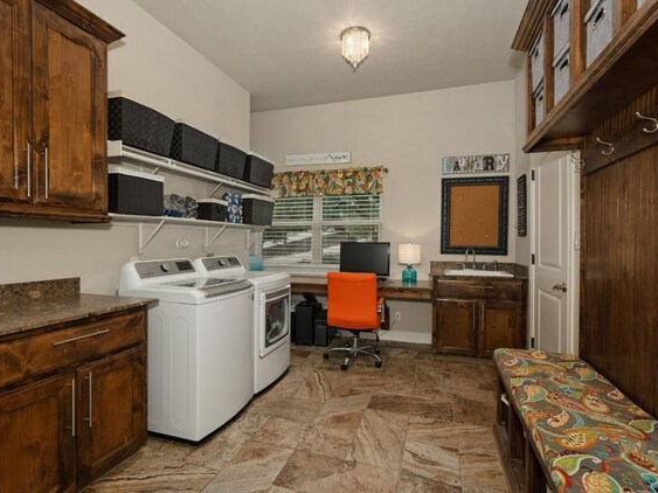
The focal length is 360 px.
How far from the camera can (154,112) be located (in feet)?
7.75

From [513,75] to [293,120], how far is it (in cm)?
261

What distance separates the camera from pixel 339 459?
6.67 ft

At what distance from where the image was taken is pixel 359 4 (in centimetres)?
267

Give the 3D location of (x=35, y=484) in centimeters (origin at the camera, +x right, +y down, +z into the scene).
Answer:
(-120, 97, 146)

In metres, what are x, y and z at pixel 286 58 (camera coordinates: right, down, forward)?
(-0.41, -1.81, 3.49)

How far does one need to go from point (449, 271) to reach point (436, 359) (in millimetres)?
964

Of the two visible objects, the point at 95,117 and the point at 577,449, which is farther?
the point at 95,117

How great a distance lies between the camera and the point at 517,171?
3.95m

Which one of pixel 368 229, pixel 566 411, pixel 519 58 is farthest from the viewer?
pixel 368 229

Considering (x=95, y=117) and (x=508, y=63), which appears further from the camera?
(x=508, y=63)

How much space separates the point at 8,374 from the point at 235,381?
1290mm

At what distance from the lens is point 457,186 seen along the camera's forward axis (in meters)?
4.19

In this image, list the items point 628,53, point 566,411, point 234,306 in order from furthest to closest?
point 234,306, point 566,411, point 628,53

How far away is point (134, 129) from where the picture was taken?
223cm

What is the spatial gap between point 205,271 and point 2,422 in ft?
5.56

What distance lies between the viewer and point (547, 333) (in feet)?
9.36

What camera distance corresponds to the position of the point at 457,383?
10.2ft

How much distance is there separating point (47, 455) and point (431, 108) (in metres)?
4.44

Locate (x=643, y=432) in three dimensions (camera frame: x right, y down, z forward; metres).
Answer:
(1.11, 0.66, 1.29)

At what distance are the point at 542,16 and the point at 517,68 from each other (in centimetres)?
216

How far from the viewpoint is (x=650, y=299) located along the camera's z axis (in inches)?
60.5

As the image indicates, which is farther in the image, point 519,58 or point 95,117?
point 519,58
